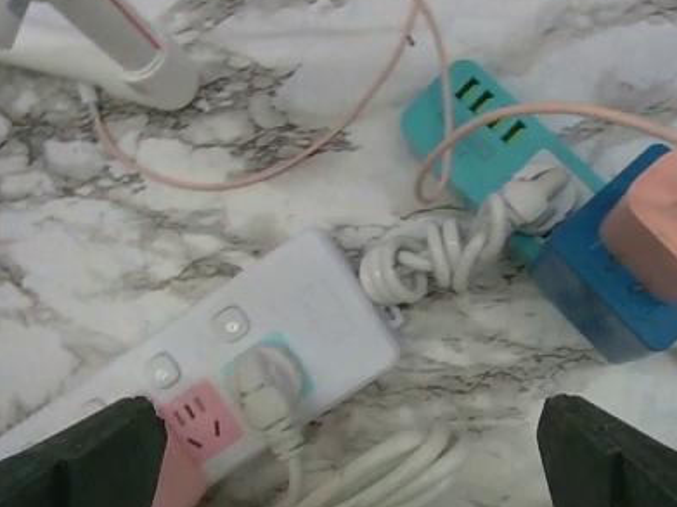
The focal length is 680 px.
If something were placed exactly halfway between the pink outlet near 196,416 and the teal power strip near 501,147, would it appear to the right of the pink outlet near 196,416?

Yes

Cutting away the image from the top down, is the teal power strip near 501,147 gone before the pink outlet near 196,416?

Yes

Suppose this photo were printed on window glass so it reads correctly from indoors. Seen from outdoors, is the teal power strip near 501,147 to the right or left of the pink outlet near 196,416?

Left

